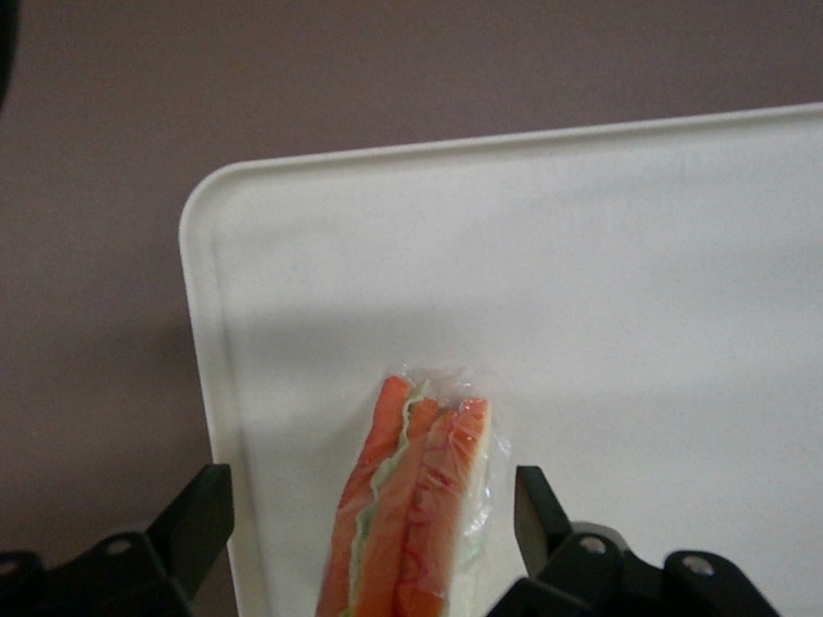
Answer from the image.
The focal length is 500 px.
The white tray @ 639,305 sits 23.5 cm from the camera.
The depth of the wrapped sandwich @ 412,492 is 18.6 cm.
